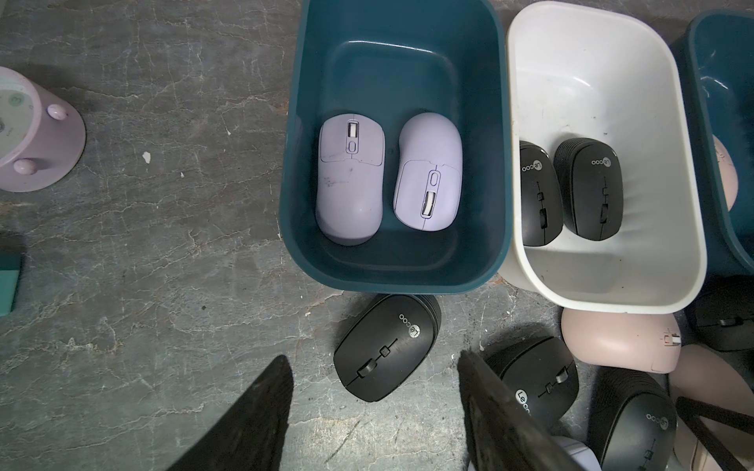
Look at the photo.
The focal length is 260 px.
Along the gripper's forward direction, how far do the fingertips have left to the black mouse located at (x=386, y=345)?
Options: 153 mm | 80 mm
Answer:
80 mm
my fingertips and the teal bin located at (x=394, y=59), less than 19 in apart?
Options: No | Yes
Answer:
Yes
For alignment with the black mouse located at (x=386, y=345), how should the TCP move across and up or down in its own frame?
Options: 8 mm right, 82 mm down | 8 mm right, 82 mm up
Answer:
8 mm right, 82 mm down
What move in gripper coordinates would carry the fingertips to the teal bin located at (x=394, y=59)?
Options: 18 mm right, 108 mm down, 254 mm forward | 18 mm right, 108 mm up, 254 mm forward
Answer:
18 mm right, 108 mm up, 254 mm forward
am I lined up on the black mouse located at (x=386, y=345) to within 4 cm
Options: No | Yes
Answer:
No
